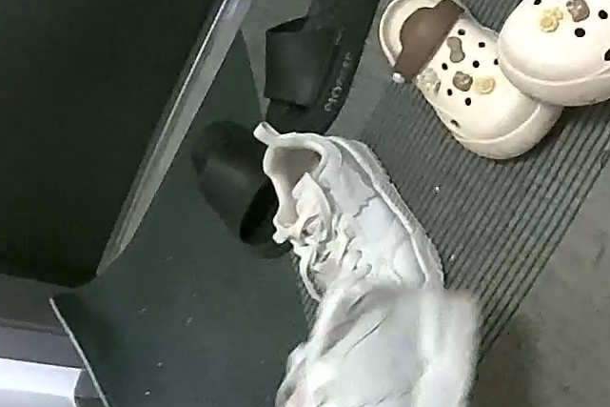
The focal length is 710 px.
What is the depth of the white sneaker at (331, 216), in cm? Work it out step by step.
True size ≈ 12.3 cm
Edges: (288, 243), (390, 181)
Size in pixels = √((390 - 288)² + (243 - 181)²) = 119 px
Depth = focal length × true size / size in pixels = 710 × 12.3 / 119 = 73.4 cm
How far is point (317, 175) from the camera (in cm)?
70.0
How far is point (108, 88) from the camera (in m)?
1.139
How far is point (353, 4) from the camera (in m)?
0.836
